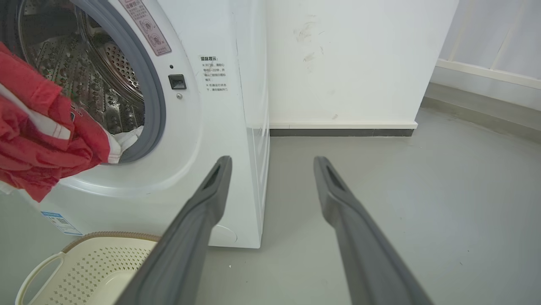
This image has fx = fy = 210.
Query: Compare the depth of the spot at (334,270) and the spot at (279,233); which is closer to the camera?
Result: spot at (334,270)
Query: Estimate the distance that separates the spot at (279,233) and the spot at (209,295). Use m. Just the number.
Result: 0.243
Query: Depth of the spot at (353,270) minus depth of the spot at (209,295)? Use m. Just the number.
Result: -0.445
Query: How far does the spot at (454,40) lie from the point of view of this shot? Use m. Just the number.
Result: 1.146
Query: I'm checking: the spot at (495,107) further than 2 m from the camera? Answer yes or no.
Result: no
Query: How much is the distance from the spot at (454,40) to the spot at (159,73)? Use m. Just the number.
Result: 1.565
